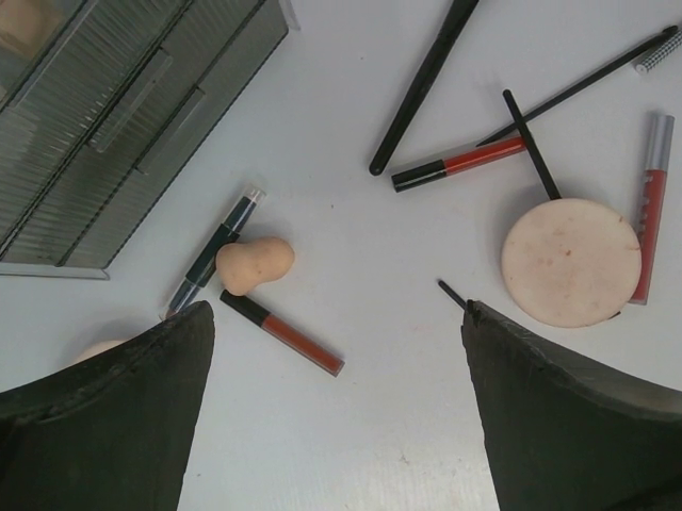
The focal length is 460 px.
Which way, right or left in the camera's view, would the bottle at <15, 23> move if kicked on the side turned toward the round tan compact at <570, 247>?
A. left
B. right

A

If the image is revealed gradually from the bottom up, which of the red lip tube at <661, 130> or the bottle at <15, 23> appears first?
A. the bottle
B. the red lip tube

B

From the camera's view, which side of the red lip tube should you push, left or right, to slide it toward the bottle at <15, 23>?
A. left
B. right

B

